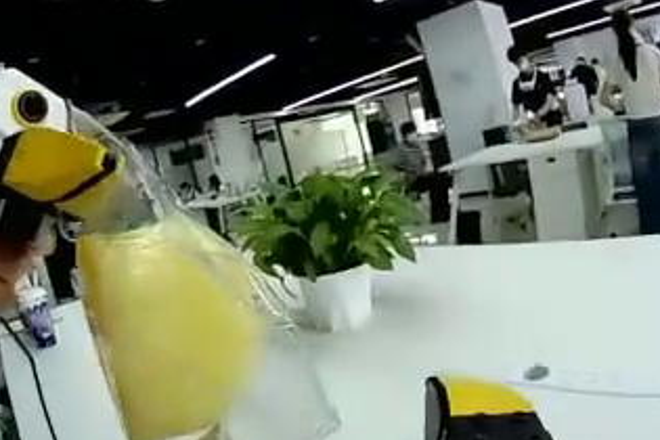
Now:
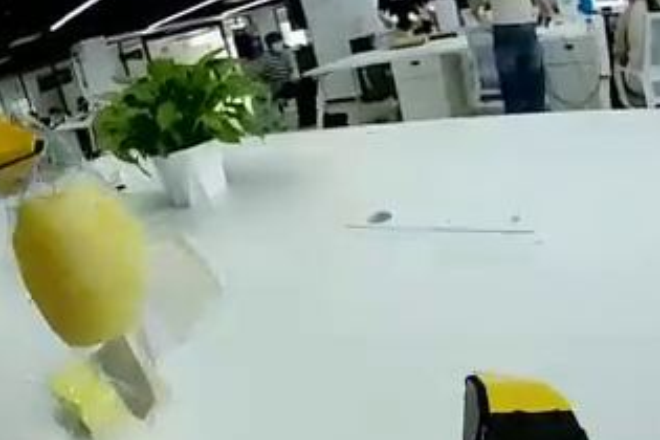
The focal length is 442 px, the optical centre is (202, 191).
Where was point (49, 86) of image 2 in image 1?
[181, 161]
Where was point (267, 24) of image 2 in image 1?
[399, 110]
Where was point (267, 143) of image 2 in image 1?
[415, 264]
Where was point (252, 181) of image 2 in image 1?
[396, 304]
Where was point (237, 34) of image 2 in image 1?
[370, 120]
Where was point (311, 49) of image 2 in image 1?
[443, 139]
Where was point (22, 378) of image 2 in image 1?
out of view
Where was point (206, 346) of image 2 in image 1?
out of view
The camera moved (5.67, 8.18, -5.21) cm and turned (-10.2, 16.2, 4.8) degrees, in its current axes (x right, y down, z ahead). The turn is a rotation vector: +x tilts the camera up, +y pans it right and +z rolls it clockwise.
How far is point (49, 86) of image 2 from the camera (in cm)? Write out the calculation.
In image 1: (181, 161)
Lens distortion: too large to triangulate
Depth by eye ~ 580.4 cm
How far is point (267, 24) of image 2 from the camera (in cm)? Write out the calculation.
In image 1: (399, 110)
Lens distortion: too large to triangulate
Depth by eye ~ 589.2 cm
